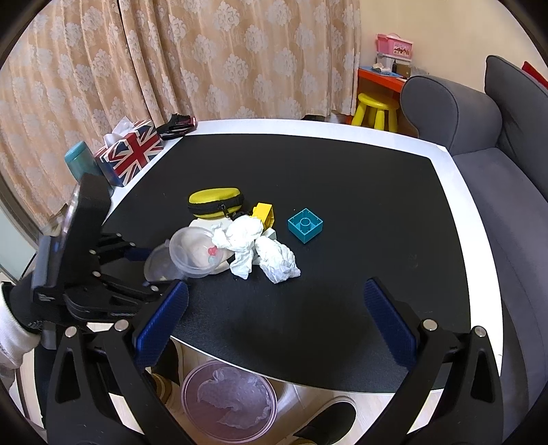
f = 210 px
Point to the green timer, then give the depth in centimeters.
This photo doesn't show any green timer.

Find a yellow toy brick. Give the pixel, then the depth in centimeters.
264,214, 26.3 centimeters

